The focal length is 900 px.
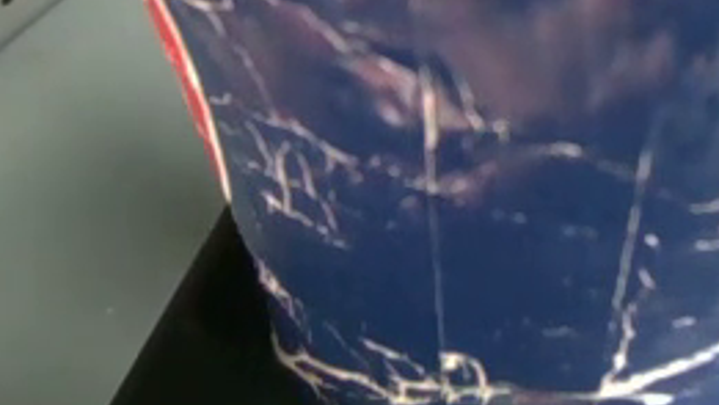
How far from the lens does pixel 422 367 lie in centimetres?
6.6

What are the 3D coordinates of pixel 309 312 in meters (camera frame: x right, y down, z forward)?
(-0.003, 0.008, 0.068)

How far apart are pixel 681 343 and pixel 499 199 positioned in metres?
0.017

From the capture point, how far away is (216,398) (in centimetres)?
8.2

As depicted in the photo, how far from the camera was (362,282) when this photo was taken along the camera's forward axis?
0.062 meters

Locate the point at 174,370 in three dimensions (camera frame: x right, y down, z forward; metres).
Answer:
(-0.016, 0.015, 0.084)

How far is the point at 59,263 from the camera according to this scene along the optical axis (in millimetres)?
312

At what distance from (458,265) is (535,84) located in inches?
0.62

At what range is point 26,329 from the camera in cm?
30.0

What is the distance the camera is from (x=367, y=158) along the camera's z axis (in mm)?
53

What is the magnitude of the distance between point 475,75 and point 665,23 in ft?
0.033

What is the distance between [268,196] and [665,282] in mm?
26

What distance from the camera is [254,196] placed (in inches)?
2.49

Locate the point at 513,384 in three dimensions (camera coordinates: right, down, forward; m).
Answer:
(0.011, 0.013, 0.063)

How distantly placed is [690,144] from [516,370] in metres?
0.024

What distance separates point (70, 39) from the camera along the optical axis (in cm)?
36.4

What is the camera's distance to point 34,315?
30.3cm
